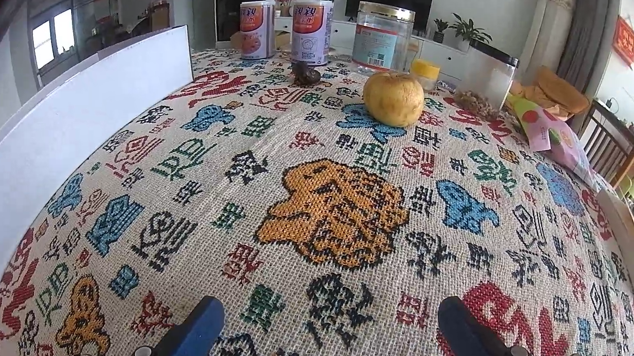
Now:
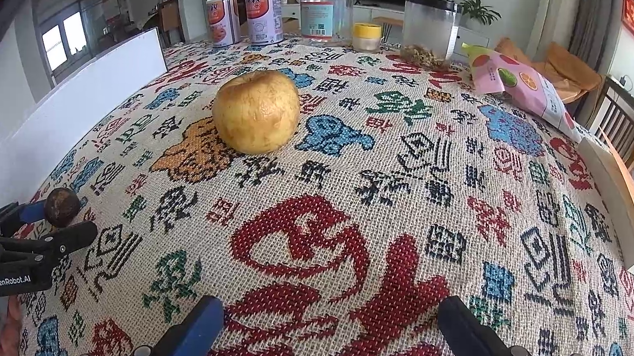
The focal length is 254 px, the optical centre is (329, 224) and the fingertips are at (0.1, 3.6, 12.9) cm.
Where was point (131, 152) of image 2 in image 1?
[197, 199]
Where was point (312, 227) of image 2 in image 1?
[495, 315]
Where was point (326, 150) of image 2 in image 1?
[470, 227]
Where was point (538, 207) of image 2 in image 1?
[591, 265]
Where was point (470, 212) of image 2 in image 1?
[568, 281]
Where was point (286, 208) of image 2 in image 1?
[472, 299]
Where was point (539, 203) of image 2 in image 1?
[591, 261]
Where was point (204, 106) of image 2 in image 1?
[290, 142]
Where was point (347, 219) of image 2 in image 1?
[513, 302]
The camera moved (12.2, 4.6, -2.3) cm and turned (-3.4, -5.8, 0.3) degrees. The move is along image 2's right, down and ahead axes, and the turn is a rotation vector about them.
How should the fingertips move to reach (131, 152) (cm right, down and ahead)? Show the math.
Match in image 1: (197, 199)
Lens distortion: too large to triangulate
Depth ≈ 18.6 cm
Right of the camera ≈ -19.5 cm
Down from the camera ≈ -7.2 cm
From the fingertips = (right, down, depth) - fingertips = (-19.5, -7.2, 18.6) - (0.1, 3.6, 12.9) = (-19.6, -10.8, 5.7) cm
Would the fingertips close on that exact spot? no
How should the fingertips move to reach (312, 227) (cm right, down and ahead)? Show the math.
Match in image 1: (495, 315)
Lens distortion: too large to triangulate
Depth ≈ 13.8 cm
Right of the camera = (x - centre x) × depth / focal length = (312 - 329) × 13.8 / 254 = -0.9 cm
Down from the camera = (y - centre y) × depth / focal length = (227 - 224) × 13.8 / 254 = 0.2 cm
From the fingertips = (right, down, depth) - fingertips = (-0.9, 0.2, 13.8) - (0.1, 3.6, 12.9) = (-1.0, -3.4, 0.9) cm
Would the fingertips close on that exact spot? no
